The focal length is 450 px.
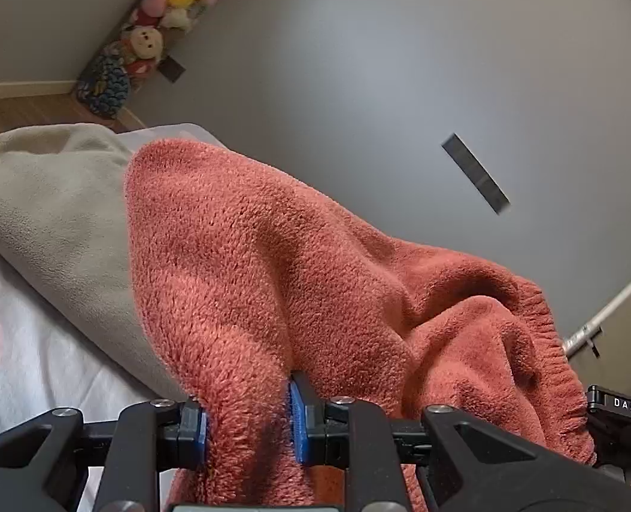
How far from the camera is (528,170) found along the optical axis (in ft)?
6.372

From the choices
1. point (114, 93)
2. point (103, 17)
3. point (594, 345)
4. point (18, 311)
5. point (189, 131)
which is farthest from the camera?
point (594, 345)

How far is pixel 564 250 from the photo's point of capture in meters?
2.041

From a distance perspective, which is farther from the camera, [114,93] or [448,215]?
[448,215]

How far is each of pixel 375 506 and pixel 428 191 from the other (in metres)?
2.039

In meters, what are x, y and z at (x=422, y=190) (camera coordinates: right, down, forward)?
(0.497, -0.302, 2.006)

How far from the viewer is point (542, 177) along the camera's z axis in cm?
194.4

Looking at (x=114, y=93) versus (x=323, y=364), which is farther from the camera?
(x=114, y=93)

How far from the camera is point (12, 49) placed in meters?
1.148

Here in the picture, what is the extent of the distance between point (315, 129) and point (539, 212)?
116.1 centimetres

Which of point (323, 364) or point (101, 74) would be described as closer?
point (323, 364)

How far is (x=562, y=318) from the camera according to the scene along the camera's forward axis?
2123 millimetres

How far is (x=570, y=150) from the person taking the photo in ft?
6.176

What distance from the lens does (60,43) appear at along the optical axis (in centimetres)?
137.4

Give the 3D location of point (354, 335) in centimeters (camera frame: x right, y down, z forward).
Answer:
(1.4, 2.7, 15.0)

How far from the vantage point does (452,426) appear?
0.296ft

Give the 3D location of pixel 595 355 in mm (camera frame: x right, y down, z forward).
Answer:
(1520, 501, 2003)

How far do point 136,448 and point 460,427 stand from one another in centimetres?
6.9

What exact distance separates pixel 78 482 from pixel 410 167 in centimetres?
201.6

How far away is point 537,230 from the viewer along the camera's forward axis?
203.0 centimetres

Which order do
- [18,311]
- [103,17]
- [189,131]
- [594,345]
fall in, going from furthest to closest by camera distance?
[594,345] → [103,17] → [189,131] → [18,311]

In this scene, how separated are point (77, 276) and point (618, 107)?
93.50 inches

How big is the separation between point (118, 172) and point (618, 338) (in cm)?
246.6
